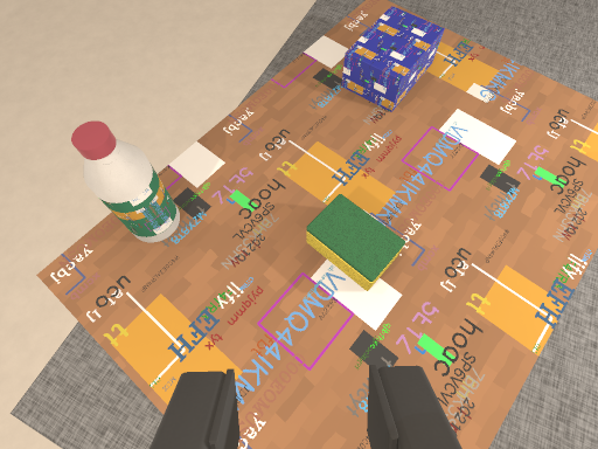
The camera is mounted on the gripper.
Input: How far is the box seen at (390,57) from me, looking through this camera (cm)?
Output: 47.4 cm or so.
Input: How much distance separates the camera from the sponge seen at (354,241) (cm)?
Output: Roughly 38.5 cm.
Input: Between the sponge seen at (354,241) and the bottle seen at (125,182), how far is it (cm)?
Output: I get 22.1 cm.
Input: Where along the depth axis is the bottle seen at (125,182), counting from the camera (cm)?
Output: 33.3 cm or so.
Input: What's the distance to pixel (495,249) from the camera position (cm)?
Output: Estimated at 41.9 cm.
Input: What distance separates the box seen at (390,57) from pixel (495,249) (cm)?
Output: roughly 26.2 cm
